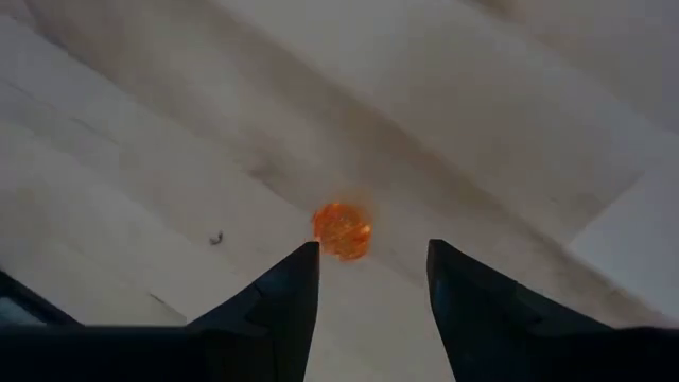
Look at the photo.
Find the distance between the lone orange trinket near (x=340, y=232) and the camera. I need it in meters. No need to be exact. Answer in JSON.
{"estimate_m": 0.14}

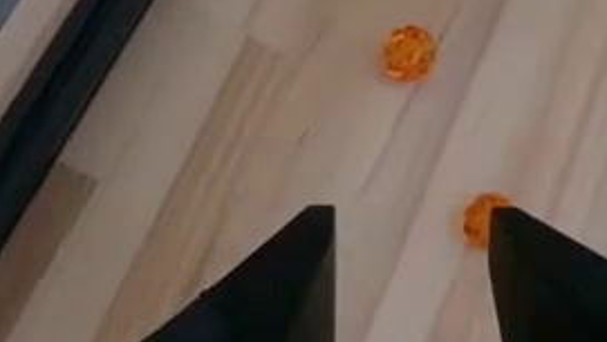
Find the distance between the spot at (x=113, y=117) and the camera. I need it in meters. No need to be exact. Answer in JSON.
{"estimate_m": 0.28}

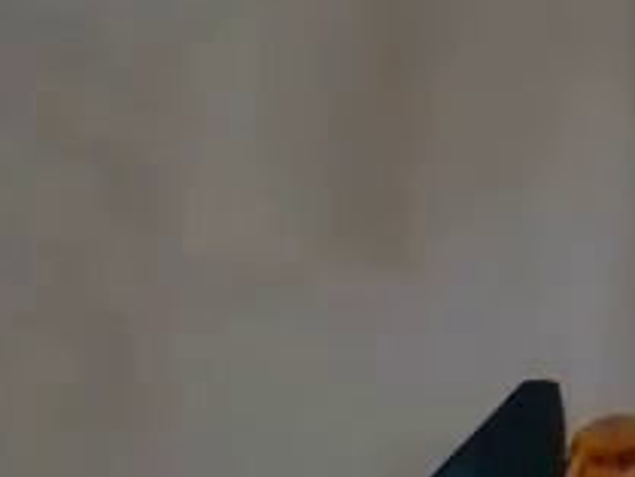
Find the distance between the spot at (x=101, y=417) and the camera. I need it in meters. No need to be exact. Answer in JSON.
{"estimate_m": 0.19}

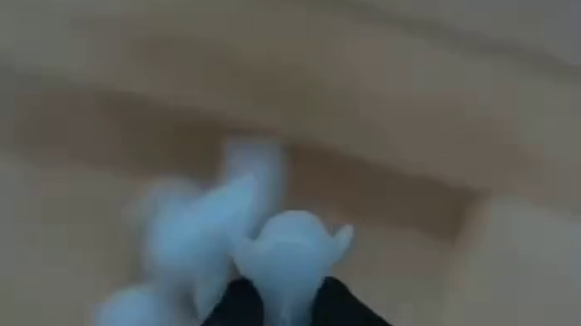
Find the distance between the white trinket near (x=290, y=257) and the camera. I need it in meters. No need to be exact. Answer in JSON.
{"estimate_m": 0.11}

